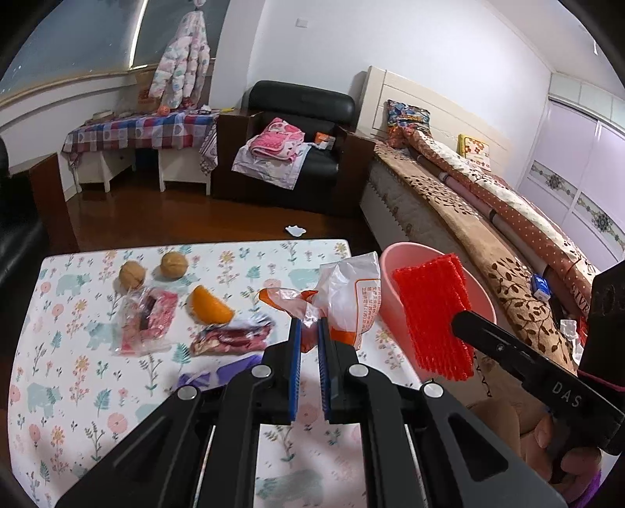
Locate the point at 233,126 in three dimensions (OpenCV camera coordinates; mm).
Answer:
(-420, -763, 1117)

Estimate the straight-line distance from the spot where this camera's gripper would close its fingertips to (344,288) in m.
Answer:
0.030

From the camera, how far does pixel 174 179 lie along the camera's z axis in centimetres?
134.8

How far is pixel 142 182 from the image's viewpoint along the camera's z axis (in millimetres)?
1441

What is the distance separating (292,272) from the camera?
335 mm

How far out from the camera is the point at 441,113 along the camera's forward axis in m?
1.549

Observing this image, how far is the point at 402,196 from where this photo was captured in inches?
38.97

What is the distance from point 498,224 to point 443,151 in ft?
2.070

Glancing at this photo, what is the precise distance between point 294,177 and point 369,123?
3.002 ft

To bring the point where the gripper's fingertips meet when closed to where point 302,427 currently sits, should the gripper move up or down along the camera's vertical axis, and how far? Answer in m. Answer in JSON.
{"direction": "down", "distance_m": 0.112}

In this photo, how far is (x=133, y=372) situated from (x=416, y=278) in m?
0.266

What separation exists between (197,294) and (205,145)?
4.111 feet

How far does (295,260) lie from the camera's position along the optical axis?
351mm

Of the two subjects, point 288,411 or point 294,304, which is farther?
point 294,304

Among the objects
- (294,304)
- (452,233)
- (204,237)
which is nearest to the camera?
(294,304)

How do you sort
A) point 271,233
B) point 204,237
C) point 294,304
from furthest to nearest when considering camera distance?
point 271,233, point 204,237, point 294,304

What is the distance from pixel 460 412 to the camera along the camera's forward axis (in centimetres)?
5.0

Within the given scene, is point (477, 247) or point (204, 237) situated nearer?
point (477, 247)

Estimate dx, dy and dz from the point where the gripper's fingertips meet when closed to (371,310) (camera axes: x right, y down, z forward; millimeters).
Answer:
(35, -9, 3)

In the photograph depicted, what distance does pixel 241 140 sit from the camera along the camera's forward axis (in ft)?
3.837

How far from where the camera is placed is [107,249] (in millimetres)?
903

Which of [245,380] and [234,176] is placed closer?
[245,380]

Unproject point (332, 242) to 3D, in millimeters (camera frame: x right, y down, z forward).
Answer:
(36, -37, 394)

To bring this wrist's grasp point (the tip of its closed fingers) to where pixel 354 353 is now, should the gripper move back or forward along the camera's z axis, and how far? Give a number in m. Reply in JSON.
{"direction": "back", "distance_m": 0.038}

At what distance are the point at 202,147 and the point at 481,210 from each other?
56.83 inches

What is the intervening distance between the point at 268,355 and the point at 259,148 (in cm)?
128.7

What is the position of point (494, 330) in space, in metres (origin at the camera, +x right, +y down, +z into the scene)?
(0.112, 0.039, 0.111)
